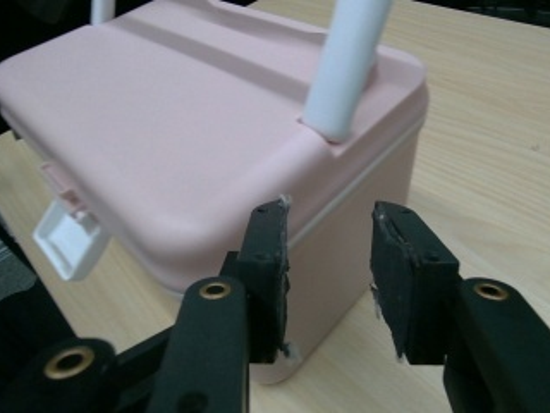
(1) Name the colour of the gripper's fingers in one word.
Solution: Black
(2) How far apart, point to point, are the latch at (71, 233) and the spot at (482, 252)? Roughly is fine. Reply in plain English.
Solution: The actual distance between the latch at (71, 233) and the spot at (482, 252) is close to 27 cm.
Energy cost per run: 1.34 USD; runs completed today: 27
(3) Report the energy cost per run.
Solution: The energy cost per run is 1.34 USD.
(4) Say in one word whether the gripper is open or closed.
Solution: Open
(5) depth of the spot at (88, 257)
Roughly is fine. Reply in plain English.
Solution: The photo places the spot at (88, 257) at a depth of 19 cm.
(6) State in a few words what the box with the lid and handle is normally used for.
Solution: Storing and carrying things
